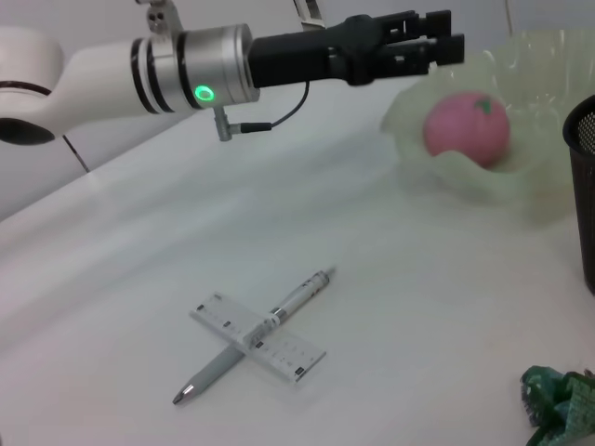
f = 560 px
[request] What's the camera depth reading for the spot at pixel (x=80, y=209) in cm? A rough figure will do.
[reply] 73cm or so.
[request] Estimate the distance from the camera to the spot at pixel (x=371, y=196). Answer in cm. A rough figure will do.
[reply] Close to 51cm.
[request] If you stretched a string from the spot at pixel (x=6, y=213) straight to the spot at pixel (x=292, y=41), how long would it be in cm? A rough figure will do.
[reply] Looks like 59cm.
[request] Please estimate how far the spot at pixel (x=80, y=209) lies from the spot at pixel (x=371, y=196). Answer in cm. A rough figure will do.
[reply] approx 41cm
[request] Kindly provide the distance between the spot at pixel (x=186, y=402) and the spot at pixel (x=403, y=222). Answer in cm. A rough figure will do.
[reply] Just about 22cm.
